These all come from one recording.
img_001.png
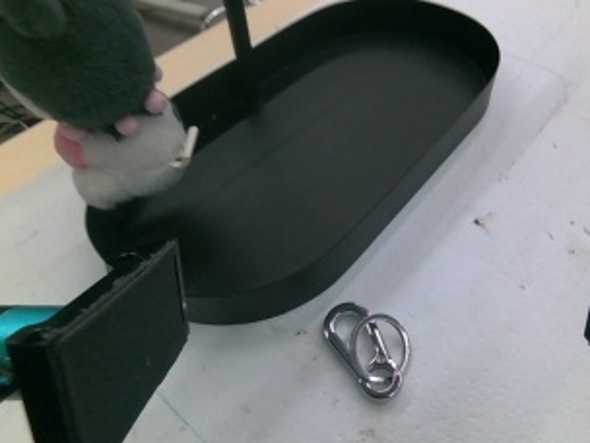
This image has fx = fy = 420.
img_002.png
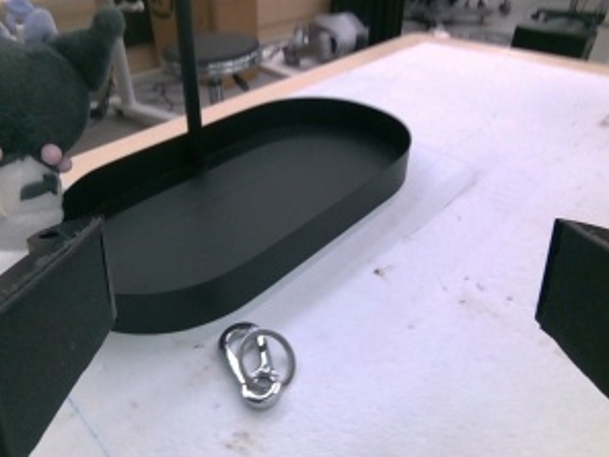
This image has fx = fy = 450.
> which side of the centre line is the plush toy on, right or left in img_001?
Left
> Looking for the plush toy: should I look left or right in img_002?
Left
